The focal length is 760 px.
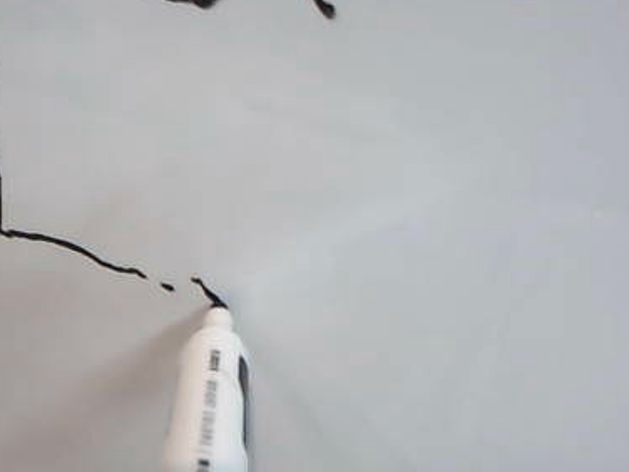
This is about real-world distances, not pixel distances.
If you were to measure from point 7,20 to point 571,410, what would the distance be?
14.9 cm

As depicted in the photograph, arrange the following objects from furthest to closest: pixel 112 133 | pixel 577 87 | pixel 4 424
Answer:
1. pixel 4 424
2. pixel 112 133
3. pixel 577 87

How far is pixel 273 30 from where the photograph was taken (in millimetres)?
149

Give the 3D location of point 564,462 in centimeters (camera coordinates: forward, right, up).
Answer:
(16.3, 5.2, -4.8)

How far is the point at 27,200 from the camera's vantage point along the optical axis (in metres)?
0.19

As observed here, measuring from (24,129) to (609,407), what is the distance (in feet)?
0.47

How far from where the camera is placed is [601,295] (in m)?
0.14

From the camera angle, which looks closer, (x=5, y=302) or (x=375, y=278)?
(x=375, y=278)

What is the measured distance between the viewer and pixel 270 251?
17.0 centimetres

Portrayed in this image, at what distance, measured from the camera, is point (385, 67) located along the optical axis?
143 millimetres

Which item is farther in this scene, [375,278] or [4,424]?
[4,424]

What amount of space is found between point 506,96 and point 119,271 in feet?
0.34

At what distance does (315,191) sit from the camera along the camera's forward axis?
0.523ft

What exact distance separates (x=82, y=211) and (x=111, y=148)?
0.02 meters

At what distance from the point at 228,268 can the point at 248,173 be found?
2.5 centimetres

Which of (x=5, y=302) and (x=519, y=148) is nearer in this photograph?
(x=519, y=148)

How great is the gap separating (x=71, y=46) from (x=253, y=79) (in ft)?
0.15

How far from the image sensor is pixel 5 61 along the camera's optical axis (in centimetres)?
17.6

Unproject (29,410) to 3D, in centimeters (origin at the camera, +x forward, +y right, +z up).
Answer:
(22.9, -8.9, -5.4)

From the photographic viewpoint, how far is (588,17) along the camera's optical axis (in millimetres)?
128

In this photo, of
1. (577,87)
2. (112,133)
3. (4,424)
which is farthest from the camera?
(4,424)

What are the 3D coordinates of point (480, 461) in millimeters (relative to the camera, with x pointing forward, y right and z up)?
(171, 37, -50)

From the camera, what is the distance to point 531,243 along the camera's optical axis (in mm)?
147
